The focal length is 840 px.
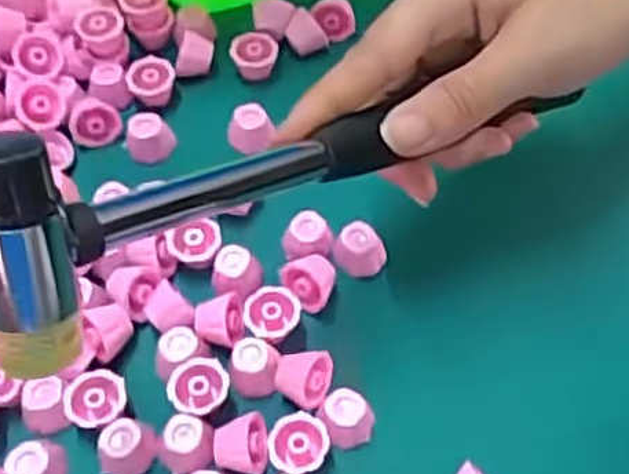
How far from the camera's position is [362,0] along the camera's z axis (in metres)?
0.42

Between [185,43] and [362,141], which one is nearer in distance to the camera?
[362,141]

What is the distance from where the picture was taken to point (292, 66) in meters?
0.40

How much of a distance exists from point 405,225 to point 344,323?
0.148ft

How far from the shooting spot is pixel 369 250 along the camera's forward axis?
0.33m

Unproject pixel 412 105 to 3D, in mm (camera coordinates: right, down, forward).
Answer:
(31, -41, 264)

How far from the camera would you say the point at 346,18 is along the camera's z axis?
39.1 centimetres

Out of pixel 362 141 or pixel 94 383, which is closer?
pixel 362 141

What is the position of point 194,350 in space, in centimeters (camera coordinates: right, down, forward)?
(-4.3, 4.1, 30.5)

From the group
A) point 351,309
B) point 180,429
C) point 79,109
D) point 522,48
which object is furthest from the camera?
point 79,109

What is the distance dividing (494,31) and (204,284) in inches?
5.77

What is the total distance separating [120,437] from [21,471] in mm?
34

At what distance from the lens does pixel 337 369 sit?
308 mm

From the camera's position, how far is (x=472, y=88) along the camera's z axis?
262mm

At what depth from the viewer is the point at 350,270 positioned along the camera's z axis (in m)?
0.33

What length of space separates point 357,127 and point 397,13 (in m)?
0.04

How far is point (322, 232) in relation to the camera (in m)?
0.33

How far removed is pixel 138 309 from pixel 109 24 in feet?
0.44

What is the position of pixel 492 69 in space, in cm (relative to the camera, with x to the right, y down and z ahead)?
(5.6, -5.2, 26.1)

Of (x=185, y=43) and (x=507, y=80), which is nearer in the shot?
(x=507, y=80)

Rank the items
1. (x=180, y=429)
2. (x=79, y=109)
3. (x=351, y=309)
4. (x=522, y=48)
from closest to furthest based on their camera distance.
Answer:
(x=522, y=48) → (x=180, y=429) → (x=351, y=309) → (x=79, y=109)

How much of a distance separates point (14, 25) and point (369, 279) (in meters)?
0.19

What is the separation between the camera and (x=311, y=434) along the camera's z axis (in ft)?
0.94
